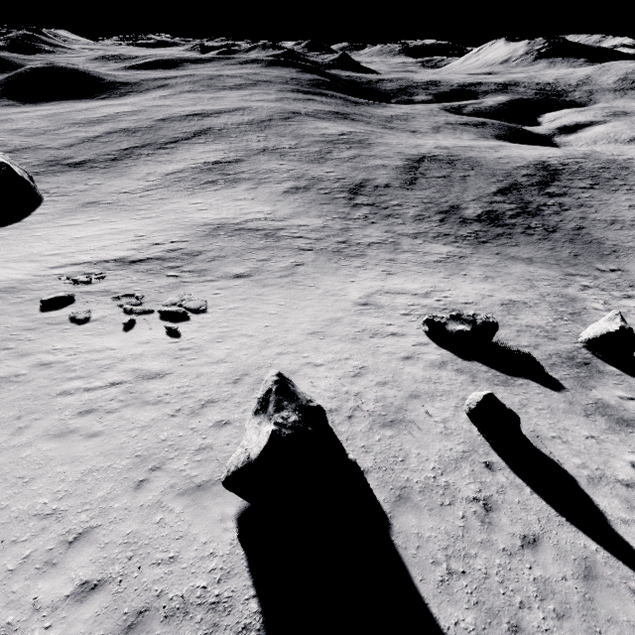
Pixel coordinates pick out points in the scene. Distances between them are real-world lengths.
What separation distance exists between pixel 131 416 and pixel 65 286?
1225 centimetres

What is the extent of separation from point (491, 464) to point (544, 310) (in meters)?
16.3

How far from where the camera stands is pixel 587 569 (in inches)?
275

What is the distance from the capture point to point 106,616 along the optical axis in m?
5.51

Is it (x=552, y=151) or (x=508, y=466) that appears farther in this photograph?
(x=552, y=151)

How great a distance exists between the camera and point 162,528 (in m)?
6.77

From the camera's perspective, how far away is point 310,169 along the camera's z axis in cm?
4559

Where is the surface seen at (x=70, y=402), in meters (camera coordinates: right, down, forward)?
(-7.44, 2.56, 9.59)

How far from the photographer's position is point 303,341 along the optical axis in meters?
14.0

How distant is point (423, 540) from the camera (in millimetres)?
7082

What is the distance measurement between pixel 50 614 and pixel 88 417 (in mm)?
4735

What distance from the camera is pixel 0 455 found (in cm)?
790

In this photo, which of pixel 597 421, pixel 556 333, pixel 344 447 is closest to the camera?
pixel 344 447

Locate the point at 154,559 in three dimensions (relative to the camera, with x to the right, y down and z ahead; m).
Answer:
(-3.22, 4.77, 6.27)

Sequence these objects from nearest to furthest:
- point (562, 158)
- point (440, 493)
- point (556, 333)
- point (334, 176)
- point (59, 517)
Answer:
point (59, 517), point (440, 493), point (556, 333), point (334, 176), point (562, 158)

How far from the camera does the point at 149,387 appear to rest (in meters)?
10.4

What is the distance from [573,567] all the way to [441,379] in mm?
6501

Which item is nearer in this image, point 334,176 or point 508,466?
point 508,466

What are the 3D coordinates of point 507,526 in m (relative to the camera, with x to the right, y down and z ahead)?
(4.52, 4.97, 7.55)

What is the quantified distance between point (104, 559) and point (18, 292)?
15965mm

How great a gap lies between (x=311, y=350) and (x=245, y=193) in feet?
98.9

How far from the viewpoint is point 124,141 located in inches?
2384

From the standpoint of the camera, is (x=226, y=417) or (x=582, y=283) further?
(x=582, y=283)
